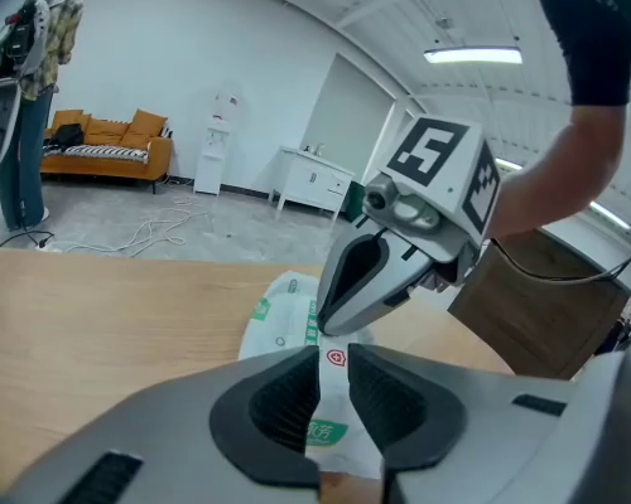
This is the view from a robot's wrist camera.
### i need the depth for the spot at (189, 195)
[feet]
6.1

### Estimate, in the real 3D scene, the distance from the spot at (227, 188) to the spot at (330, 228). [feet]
5.0

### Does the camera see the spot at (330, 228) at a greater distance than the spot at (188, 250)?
Yes

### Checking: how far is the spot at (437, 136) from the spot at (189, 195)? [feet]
7.7

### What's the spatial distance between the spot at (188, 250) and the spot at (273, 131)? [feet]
6.9

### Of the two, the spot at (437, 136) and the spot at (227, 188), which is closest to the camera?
spot at (437, 136)

